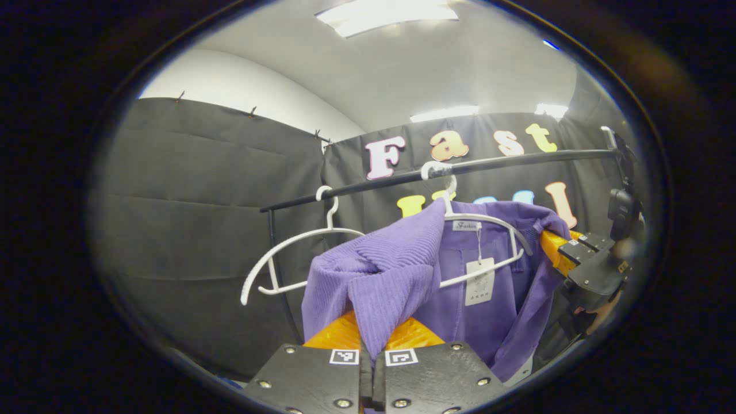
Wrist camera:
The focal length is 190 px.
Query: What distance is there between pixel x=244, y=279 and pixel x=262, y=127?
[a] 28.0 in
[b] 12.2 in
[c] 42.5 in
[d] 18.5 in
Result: [c]
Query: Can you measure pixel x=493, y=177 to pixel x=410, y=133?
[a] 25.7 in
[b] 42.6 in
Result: [a]
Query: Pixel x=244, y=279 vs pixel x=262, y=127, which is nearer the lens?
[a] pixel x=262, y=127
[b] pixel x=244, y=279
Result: [b]
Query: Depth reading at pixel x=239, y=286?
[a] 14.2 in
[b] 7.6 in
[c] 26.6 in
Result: [c]
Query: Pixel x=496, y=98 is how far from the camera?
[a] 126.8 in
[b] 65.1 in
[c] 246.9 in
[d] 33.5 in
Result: [b]
